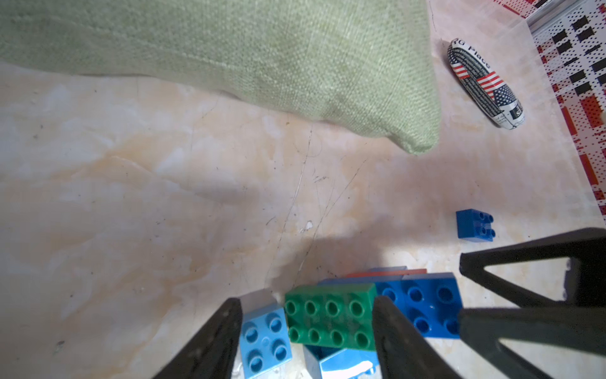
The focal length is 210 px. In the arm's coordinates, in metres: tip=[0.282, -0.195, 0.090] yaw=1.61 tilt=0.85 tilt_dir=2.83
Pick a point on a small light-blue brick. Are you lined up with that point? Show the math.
Small light-blue brick: at (264, 334)
Going straight down, the gripper lands at: (268, 288)
Offset right in the picture ≈ -0.006 m
Offset up in the picture ≈ -0.025 m
Picture right, in the arm's axes = (cos(yaw), sin(yaw)) = (cos(1.61), sin(1.61)) = (-0.039, 0.999)
Picture up, in the arm's axes = (-sin(yaw), cos(yaw)) = (-0.999, -0.039)
Move = offset right * picture right + offset up * picture up = -0.006 * (-0.039, 0.999) + (-0.025) * (-0.999, -0.039) = (0.025, -0.005) m
Target = tip + move = (0.282, -0.195) + (0.025, -0.005) = (0.307, -0.200) m
Length of the move = sqrt(0.025^2 + (-0.005)^2) = 0.025 m
Lined up (within 0.02 m)? 0.025 >= 0.02, so no
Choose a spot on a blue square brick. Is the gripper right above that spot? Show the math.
Blue square brick: at (474, 221)
Going straight down, the gripper lands at: (268, 288)
Offset right in the picture ≈ 0.228 m
Offset up in the picture ≈ 0.058 m
Picture right, in the arm's axes = (cos(yaw), sin(yaw)) = (cos(1.61), sin(1.61)) = (-0.039, 0.999)
Picture up, in the arm's axes = (-sin(yaw), cos(yaw)) = (-0.999, -0.039)
Move = offset right * picture right + offset up * picture up = 0.228 * (-0.039, 0.999) + 0.058 * (-0.999, -0.039) = (-0.067, 0.226) m
Target = tip + move = (0.282, -0.195) + (-0.067, 0.226) = (0.215, 0.031) m
Length of the move = sqrt((-0.067)^2 + 0.226^2) = 0.236 m
Lined up (within 0.02 m)? 0.236 >= 0.02, so no
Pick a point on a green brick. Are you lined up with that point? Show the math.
Green brick: at (329, 312)
Going straight down, the gripper lands at: (268, 288)
Offset right in the picture ≈ 0.029 m
Offset up in the picture ≈ -0.010 m
Picture right, in the arm's axes = (cos(yaw), sin(yaw)) = (cos(1.61), sin(1.61)) = (-0.039, 0.999)
Picture up, in the arm's axes = (-sin(yaw), cos(yaw)) = (-0.999, -0.039)
Move = offset right * picture right + offset up * picture up = 0.029 * (-0.039, 0.999) + (-0.010) * (-0.999, -0.039) = (0.009, 0.029) m
Target = tip + move = (0.282, -0.195) + (0.009, 0.029) = (0.291, -0.166) m
Length of the move = sqrt(0.009^2 + 0.029^2) = 0.030 m
Lined up (within 0.02 m)? 0.030 >= 0.02, so no
